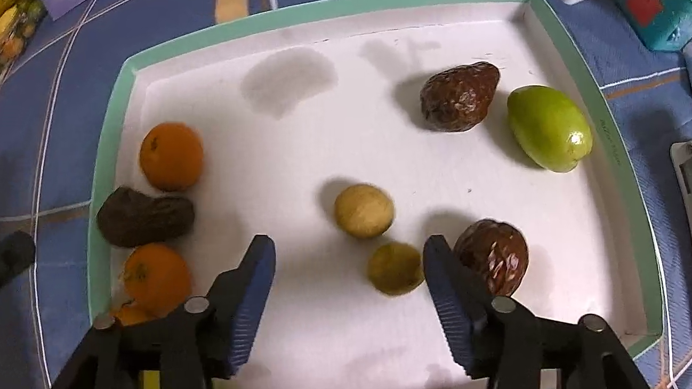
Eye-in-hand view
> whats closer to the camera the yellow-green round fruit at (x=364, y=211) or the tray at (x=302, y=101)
The yellow-green round fruit
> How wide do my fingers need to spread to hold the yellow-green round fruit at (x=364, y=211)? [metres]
Approximately 0.026 metres
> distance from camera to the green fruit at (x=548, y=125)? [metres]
Approximately 0.134 metres
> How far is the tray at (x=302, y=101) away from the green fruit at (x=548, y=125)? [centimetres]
Approximately 13.3 centimetres
